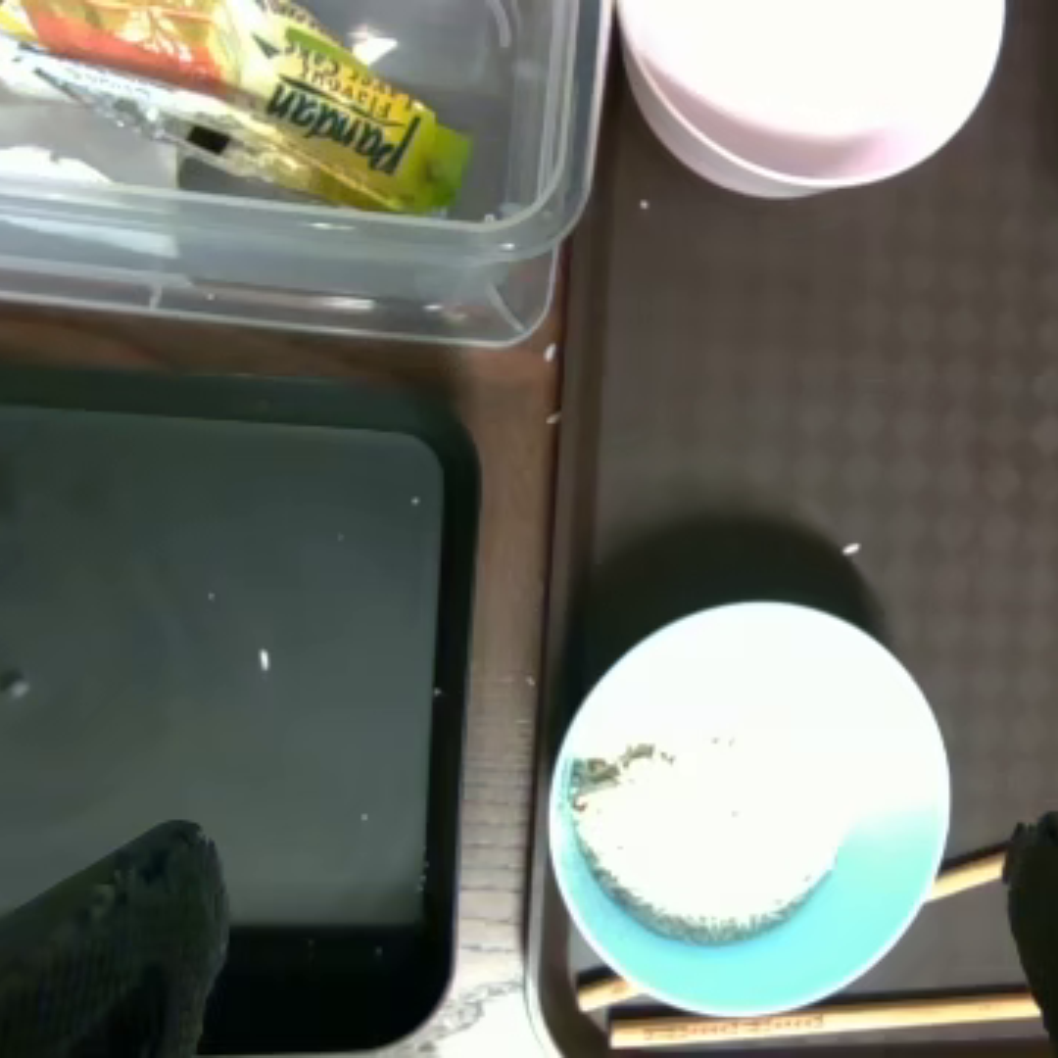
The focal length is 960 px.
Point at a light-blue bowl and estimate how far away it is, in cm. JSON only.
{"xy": [756, 662], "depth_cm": 30.8}
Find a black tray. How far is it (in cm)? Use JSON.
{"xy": [330, 985], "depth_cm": 29.8}
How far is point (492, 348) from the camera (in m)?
0.31
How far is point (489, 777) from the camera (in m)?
0.31
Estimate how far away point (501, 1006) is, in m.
0.31
